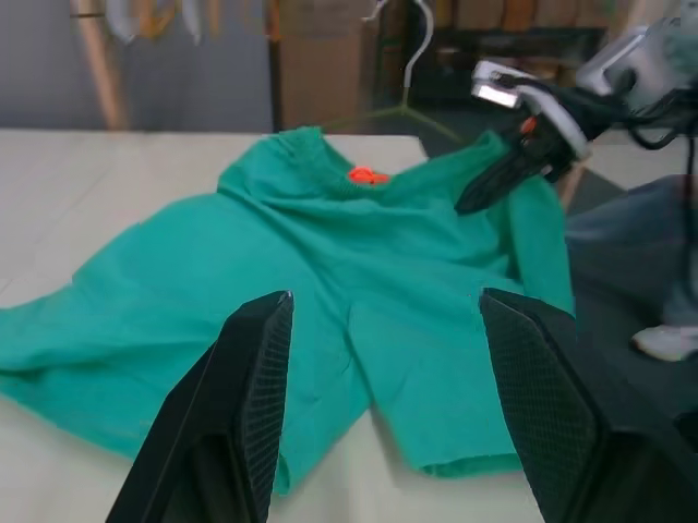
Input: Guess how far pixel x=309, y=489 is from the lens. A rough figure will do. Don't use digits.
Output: Twenty-one centimetres
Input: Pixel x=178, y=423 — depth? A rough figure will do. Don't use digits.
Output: Six centimetres
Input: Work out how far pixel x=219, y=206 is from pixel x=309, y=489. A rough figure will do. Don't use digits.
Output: Twenty-four centimetres
